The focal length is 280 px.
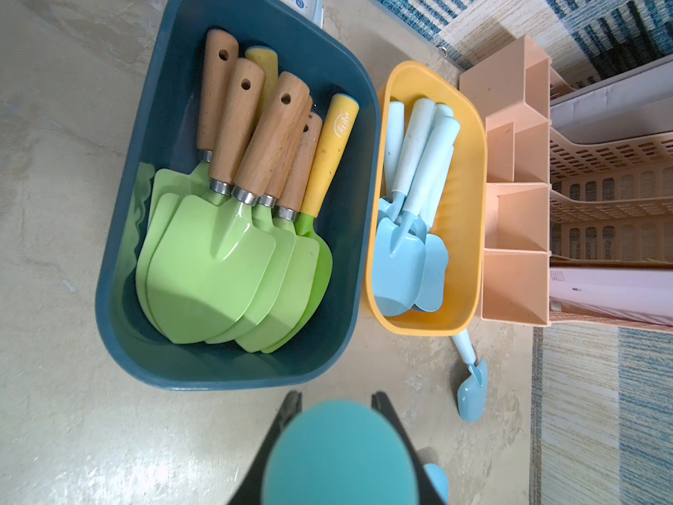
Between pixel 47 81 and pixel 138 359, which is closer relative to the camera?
pixel 138 359

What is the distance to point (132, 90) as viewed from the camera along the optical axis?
20.5 centimetres

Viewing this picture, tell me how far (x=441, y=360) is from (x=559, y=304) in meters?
0.184

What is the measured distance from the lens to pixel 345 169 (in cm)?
26.5

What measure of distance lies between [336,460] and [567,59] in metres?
0.590

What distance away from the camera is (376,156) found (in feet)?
0.782

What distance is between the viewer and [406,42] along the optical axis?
1.144 feet

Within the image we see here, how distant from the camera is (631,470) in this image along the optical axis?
0.459 metres

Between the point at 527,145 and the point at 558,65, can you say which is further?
the point at 558,65

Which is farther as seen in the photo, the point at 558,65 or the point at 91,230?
the point at 558,65

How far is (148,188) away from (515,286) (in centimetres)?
43.1

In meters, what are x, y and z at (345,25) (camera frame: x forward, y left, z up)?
(0.300, -0.010, 0.230)

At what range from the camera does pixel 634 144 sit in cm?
39.7

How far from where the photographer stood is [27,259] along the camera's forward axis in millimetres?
177

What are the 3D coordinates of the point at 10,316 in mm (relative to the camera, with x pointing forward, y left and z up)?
(173, 195, -36)

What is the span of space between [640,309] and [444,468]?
0.990ft

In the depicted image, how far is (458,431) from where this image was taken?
39.2 cm

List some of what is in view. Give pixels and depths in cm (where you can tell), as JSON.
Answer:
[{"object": "sorted blue shovels", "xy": [400, 261], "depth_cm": 28.5}, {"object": "dark blue bin", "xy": [133, 219]}, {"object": "sorted green shovels", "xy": [210, 270], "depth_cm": 20.6}, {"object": "yellow bin", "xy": [467, 209], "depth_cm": 33.3}]
